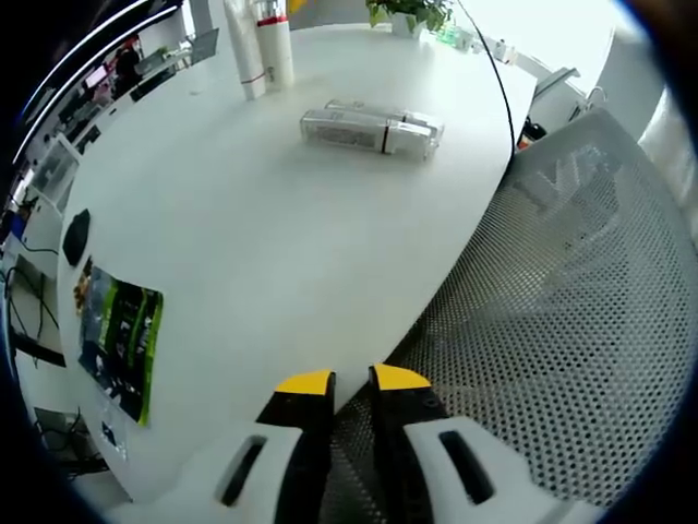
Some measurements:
What's the depth of the spot at pixel (242, 147) in this frame?
Answer: Depth: 206 mm.
Which one is deeper in the image, the white round table at (251, 250) or the spot at pixel (311, 401)?
Answer: Farther: the white round table at (251, 250)
What's the z-distance of the spot at pixel (389, 323) from the camera?
Answer: Roughly 139 mm from the viewpoint.
What's the straight distance from the white round table at (251, 250) over to the spot at pixel (215, 249)?
Answer: approx 32 mm
Which of the spot at pixel (435, 93) or the spot at pixel (414, 314) is the shorter distance from the camera?
Answer: I'd say the spot at pixel (414, 314).
What's the range from the camera to the spot at pixel (215, 249)?
Answer: The spot at pixel (215, 249) sits about 155 mm away.
